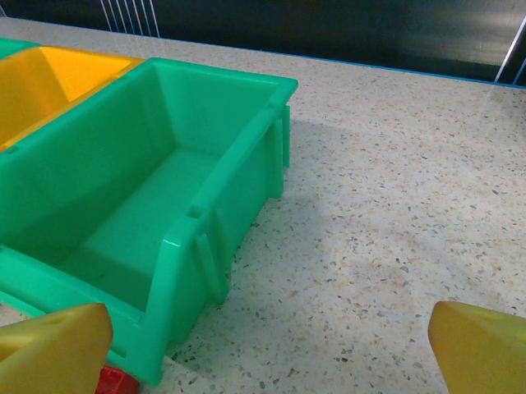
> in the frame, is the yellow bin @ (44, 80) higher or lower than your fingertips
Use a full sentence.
The yellow bin @ (44, 80) is higher in the frame.
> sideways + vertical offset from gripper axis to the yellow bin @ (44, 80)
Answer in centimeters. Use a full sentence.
The in-plane displacement from the gripper axis to the yellow bin @ (44, 80) amounts to 19.7 cm to the left and 4.3 cm up.
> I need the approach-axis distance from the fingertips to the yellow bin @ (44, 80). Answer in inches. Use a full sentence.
Counting only the direction the gripper points, the yellow bin @ (44, 80) is ahead of the jaw tips by 9.1 in.
